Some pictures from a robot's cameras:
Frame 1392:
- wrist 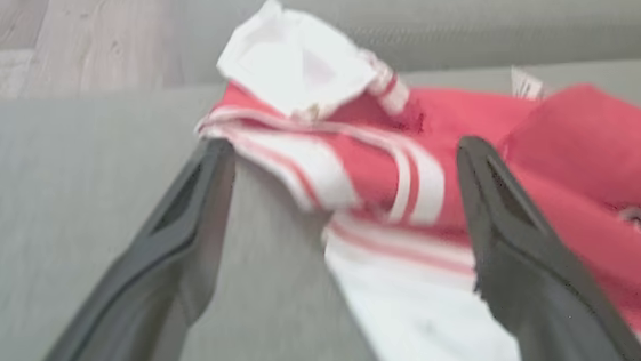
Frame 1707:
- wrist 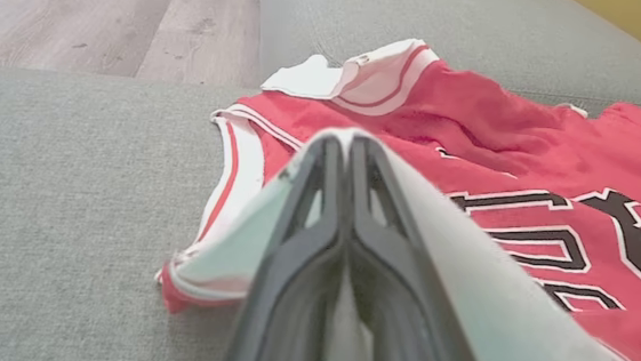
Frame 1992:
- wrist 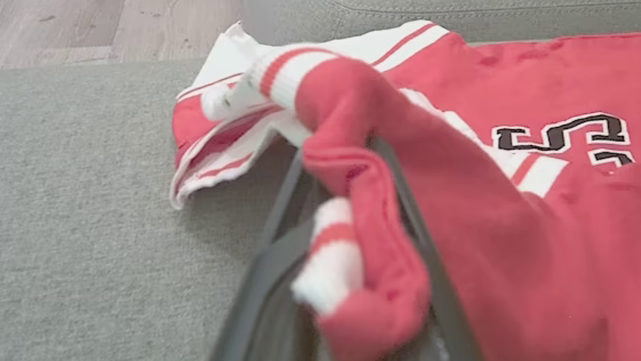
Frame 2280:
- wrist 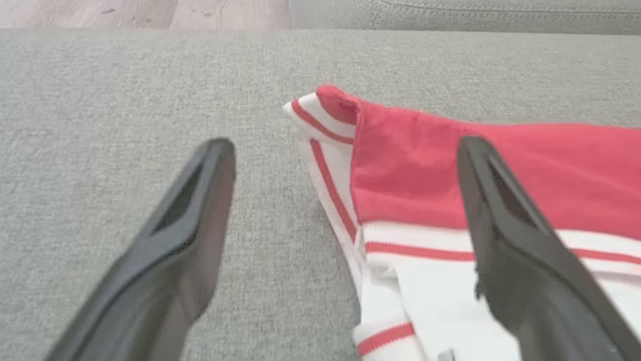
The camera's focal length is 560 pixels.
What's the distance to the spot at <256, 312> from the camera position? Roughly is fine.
19 cm
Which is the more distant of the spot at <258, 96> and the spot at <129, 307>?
the spot at <258, 96>
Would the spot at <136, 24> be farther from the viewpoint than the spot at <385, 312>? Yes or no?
yes
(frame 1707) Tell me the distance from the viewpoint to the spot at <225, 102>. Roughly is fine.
39 cm
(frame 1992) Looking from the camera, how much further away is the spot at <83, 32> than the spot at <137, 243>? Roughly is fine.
93 cm
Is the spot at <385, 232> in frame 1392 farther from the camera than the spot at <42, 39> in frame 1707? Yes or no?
no
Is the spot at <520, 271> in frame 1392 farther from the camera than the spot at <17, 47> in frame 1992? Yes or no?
no
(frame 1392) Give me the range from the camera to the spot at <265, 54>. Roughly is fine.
33 cm
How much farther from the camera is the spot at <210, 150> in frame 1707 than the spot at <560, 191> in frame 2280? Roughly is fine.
12 cm
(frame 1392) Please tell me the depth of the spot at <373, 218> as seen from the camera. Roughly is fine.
23 cm
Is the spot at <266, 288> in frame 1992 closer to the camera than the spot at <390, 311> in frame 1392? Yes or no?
yes
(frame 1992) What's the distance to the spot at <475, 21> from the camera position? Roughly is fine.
48 cm
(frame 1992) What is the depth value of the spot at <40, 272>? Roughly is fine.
19 cm
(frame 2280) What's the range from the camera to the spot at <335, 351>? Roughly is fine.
18 cm
